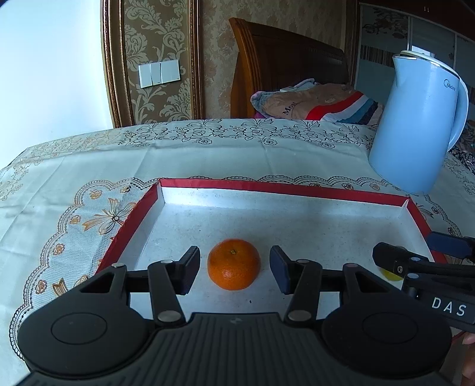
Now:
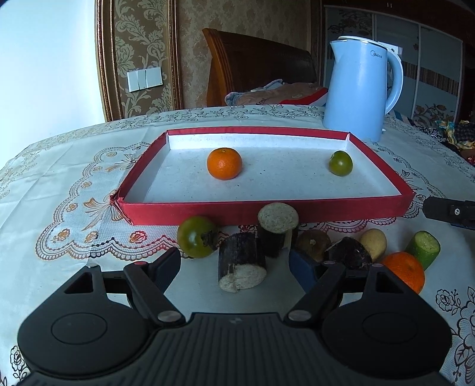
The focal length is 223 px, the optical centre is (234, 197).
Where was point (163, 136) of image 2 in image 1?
[153, 189]
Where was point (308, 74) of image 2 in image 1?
[340, 74]
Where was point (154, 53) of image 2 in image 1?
[171, 44]
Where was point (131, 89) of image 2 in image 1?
[142, 85]
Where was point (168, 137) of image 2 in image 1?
[161, 188]
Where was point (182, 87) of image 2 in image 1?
[203, 82]
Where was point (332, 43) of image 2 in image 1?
[395, 58]
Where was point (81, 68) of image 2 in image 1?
[84, 61]
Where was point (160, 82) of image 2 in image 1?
[178, 77]
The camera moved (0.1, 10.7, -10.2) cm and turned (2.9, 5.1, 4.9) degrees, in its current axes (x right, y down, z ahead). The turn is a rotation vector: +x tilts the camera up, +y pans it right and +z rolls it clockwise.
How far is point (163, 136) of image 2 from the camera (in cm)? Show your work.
Same point in image 1: (153, 189)
Lens distortion: too large to triangulate
Estimated depth ≈ 32.2 cm
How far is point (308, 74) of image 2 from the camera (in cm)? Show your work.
Same point in image 1: (340, 74)
Lens distortion: too large to triangulate
Estimated depth ≈ 218.6 cm
